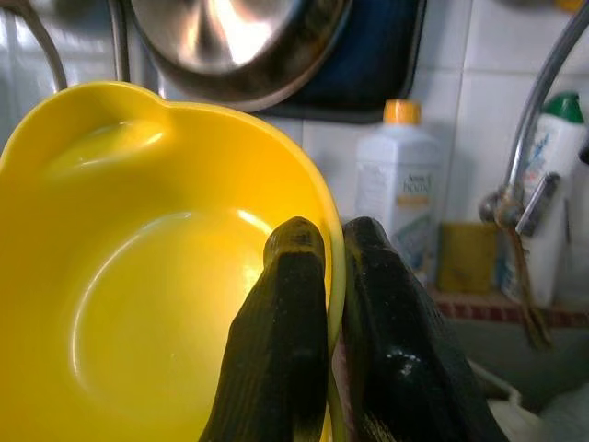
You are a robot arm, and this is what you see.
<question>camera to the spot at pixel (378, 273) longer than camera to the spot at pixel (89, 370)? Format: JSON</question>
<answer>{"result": false}</answer>
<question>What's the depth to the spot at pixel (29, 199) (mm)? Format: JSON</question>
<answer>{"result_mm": 136}</answer>
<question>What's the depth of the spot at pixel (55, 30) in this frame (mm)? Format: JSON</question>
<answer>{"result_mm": 465}</answer>
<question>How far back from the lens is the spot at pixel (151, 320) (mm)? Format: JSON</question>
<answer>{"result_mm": 143}</answer>
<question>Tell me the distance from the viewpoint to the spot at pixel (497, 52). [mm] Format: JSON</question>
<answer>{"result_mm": 442}</answer>
